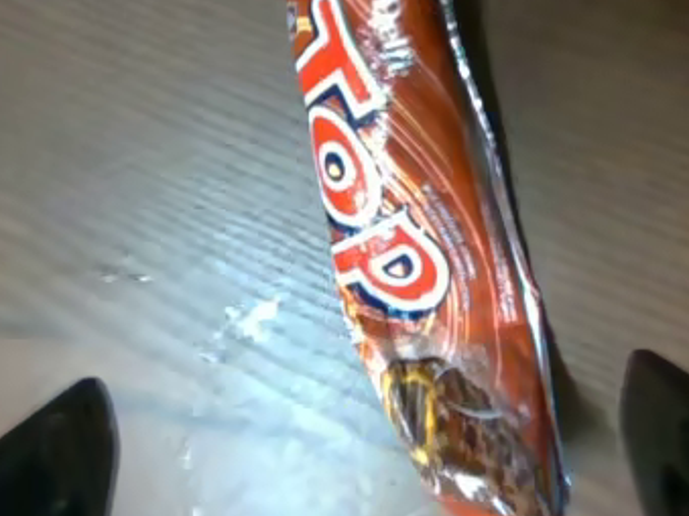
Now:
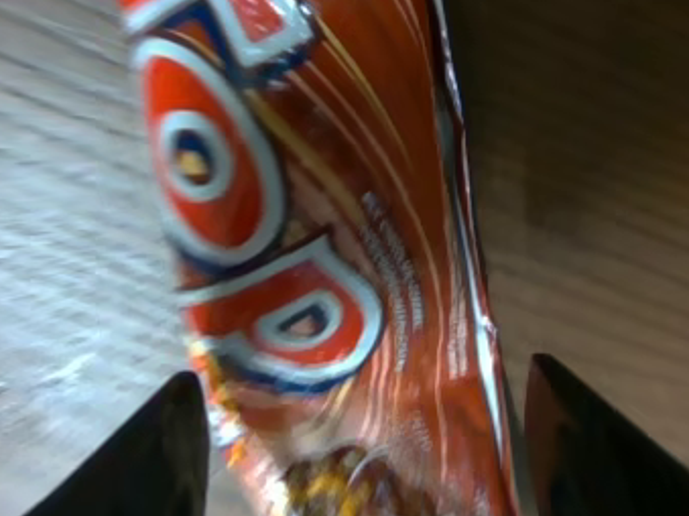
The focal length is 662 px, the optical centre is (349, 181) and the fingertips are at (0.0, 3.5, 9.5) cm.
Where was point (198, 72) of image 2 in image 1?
[335, 121]
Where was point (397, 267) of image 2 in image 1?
[451, 234]
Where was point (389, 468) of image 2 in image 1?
[460, 374]
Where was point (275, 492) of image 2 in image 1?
[384, 376]
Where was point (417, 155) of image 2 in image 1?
[453, 162]
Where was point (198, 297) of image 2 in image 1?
[338, 247]
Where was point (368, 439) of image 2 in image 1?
[448, 355]
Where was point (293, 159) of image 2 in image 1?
[383, 165]
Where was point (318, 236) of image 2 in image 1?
[400, 210]
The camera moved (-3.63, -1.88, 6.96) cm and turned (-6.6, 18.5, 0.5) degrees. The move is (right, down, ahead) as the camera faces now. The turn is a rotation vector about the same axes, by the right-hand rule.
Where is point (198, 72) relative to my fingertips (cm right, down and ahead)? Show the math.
Same point in image 1: (335, 121)
Lens distortion: small
With the camera's turn undone = (335, 121) rotated by (6.6, -18.5, -0.5) degrees = (108, 37)
Shift in x = 108 - 198 = -90 px
Pixels from centre = 108 - 349 = -241 px
Depth = (focal length * move right - pixels from centre * move ahead) / shift = (662 * (-3.63) - (-241) * 6.96) / (-90) = (-2403.06 - (-1677.36)) / (-90) = -725.7 / (-90) = 8.1 cm
Right of the camera = (x - centre x) * depth / focal length = (198 - 349) * 8.1 / 662 = -1.8 cm
Down from the camera = (y - centre y) * depth / focal length = (72 - 181) * 8.1 / 662 = -1.3 cm
Offset = (right, down, depth) - fingertips = (-1.8, -1.3, 8.1) - (0.0, 3.5, 9.5) = (-1.8, -4.8, -1.4) cm
Between the fingers? no
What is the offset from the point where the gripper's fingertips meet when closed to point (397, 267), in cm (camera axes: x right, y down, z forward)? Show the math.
Same point in image 1: (451, 234)
Lens distortion: small
With the camera's turn undone = (451, 234) rotated by (6.6, -18.5, -0.5) degrees = (235, 157)
Shift in x = 235 - 397 = -162 px
Pixels from centre = 235 - 349 = -114 px
Depth = (focal length * move right - pixels from centre * move ahead) / shift = (662 * (-3.63) - (-114) * 6.96) / (-162) = (-2403.06 - (-793.44)) / (-162) = -1609.62 / (-162) = 9.9 cm
Right of the camera = (x - centre x) * depth / focal length = (397 - 349) * 9.9 / 662 = 0.7 cm
Down from the camera = (y - centre y) * depth / focal length = (267 - 181) * 9.9 / 662 = 1.3 cm
Offset = (right, down, depth) - fingertips = (0.7, 1.3, 9.9) - (0.0, 3.5, 9.5) = (0.7, -2.2, 0.4) cm
Between the fingers? no
